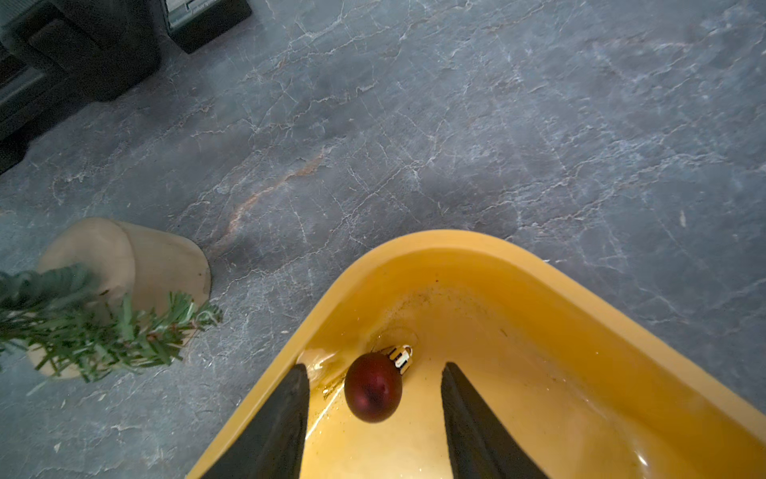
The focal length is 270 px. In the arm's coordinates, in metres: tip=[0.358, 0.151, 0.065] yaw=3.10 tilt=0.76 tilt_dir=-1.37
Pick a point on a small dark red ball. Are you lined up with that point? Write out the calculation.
Small dark red ball: pixel (373, 389)
Where the gripper would land, going straight down: (393, 367)
Error right in the picture ≈ -0.009 m
Error up in the picture ≈ -0.008 m
Picture right, in the arm's axes = (cos(yaw), sin(yaw)) = (cos(3.10), sin(3.10)) = (-0.999, 0.042)
Picture up, in the arm's axes = (-sin(yaw), cos(yaw)) = (-0.042, -0.999)
Move = error right × picture right + error up × picture up = -0.009 × (-0.999, 0.042) + (-0.008) × (-0.042, -0.999) = (0.009, 0.008) m
Target = tip + move = (0.358, 0.151) + (0.009, 0.008) = (0.367, 0.159) m
Length of the move = √(0.009² + 0.008²) = 0.012 m
Lined up (within 0.02 m)? 0.012 < 0.02, so yes
